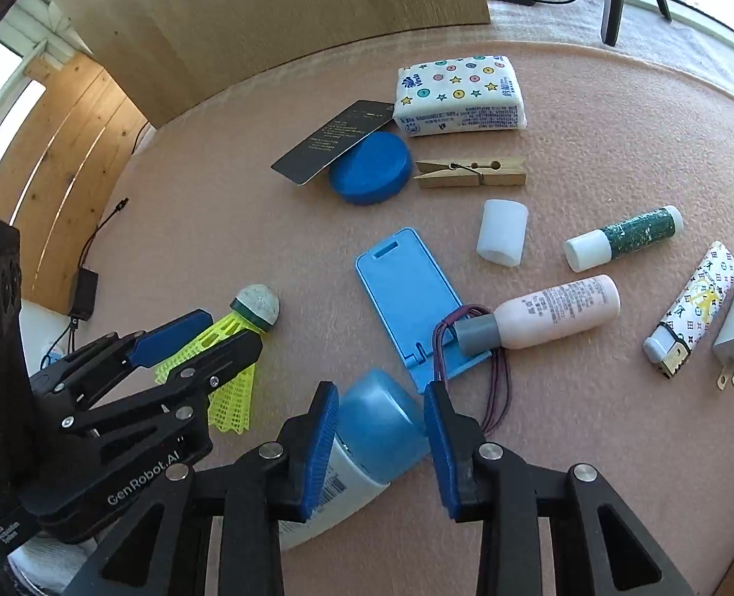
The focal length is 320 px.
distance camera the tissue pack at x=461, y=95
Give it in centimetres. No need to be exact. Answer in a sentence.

The distance from the camera to the tissue pack at x=461, y=95 is 15 cm.

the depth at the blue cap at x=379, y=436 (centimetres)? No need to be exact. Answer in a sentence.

Looking through the camera, the blue cap at x=379, y=436 is about 10 cm away.

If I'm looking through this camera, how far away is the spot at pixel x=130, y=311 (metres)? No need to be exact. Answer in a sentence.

Seen from the camera, the spot at pixel x=130, y=311 lies at a depth of 0.27 m.

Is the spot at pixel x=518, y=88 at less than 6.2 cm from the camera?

No.

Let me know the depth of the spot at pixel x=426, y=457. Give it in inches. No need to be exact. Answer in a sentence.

The spot at pixel x=426, y=457 sits 5 in from the camera.

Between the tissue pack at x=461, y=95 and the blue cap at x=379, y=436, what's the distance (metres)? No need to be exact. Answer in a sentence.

Measured in 3D, the distance from the tissue pack at x=461, y=95 to the blue cap at x=379, y=436 is 0.17 m.

